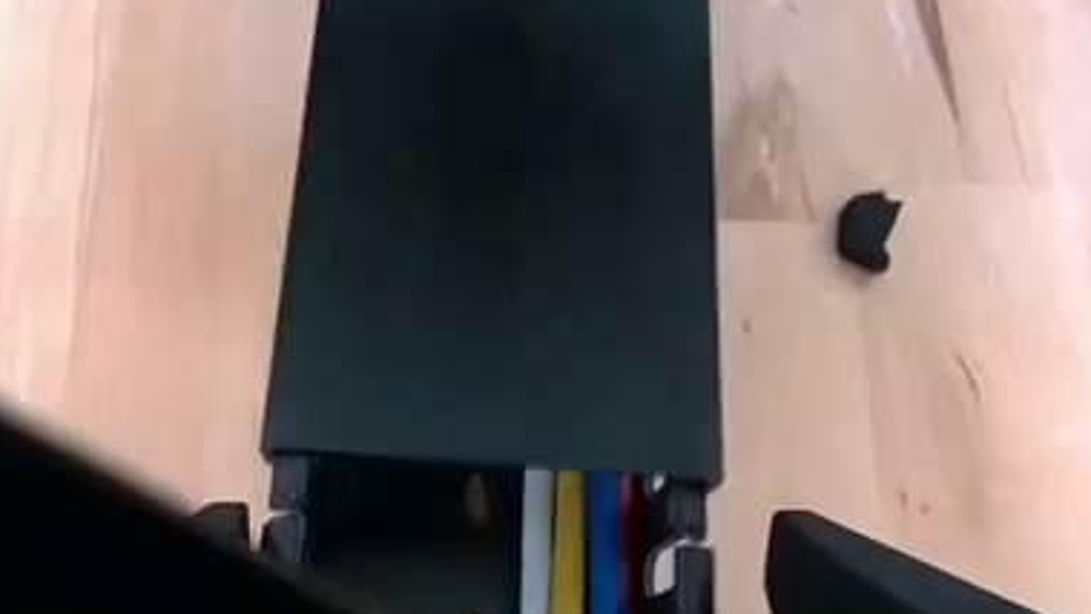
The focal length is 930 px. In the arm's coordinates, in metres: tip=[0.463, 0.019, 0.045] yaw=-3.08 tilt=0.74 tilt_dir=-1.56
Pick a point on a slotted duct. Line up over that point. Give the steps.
Slotted duct: pixel (492, 190)
Going straight down, the gripper lands at: (527, 562)
Gap right in the picture: about -0.006 m
Gap up in the picture: about 0.037 m
Picture right, in the arm's axes = (cos(yaw), sin(yaw)) = (cos(-3.08), sin(-3.08)) = (-0.998, -0.062)
Picture up, in the arm's axes = (-sin(yaw), cos(yaw)) = (0.062, -0.998)
Move = gap right * picture right + gap up * picture up = -0.006 * (-0.998, -0.062) + 0.037 * (0.062, -0.998) = (0.008, -0.037) m
New position = tip + move = (0.463, 0.019) + (0.008, -0.037) = (0.471, -0.018) m
Distance to move = sqrt(0.008^2 + (-0.037)^2) = 0.038 m
Already lined up (within 0.02 m)? 0.038 >= 0.02, so no
